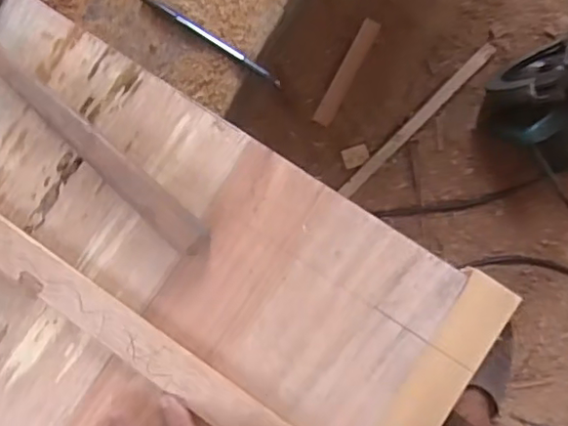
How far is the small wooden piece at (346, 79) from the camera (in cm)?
113.9
